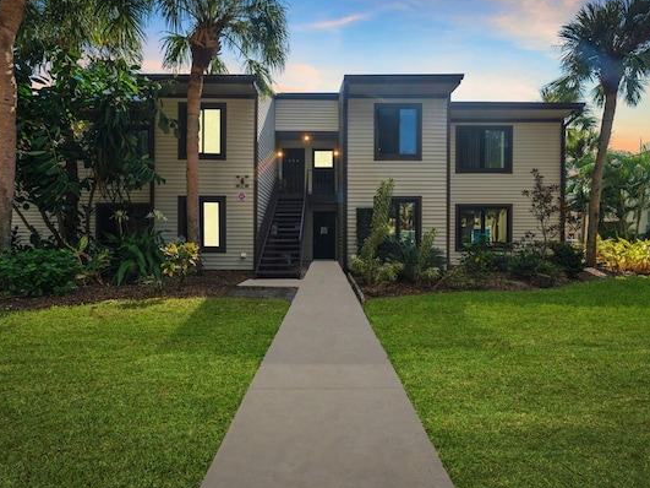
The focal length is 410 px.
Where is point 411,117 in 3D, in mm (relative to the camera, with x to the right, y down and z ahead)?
(2981, -4342, 14022)

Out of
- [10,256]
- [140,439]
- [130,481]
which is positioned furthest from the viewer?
[10,256]

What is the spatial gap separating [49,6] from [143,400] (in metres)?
11.5

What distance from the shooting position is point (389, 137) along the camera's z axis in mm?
14109

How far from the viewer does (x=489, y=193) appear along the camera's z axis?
612 inches

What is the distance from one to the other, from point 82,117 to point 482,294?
11167mm

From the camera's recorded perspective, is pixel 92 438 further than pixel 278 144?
No

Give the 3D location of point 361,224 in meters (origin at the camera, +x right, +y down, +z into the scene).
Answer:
(1.25, -0.65, 13.95)

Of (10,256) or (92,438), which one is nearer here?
(92,438)

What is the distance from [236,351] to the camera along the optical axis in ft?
17.4

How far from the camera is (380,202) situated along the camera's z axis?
1144 centimetres

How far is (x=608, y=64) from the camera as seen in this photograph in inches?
529

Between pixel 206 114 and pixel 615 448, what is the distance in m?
13.4

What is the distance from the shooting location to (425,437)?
3.12 meters

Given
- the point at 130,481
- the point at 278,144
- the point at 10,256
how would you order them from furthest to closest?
1. the point at 278,144
2. the point at 10,256
3. the point at 130,481

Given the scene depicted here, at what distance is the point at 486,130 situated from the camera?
1560 centimetres

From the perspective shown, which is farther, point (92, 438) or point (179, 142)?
point (179, 142)

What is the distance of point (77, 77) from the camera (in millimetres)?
10339

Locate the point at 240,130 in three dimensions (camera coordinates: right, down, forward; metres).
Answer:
(-2.78, -3.73, 13.48)

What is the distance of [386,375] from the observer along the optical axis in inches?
177

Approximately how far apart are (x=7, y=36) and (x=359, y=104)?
31.3 ft

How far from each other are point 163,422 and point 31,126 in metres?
10.3

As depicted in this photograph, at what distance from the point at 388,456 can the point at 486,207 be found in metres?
14.3
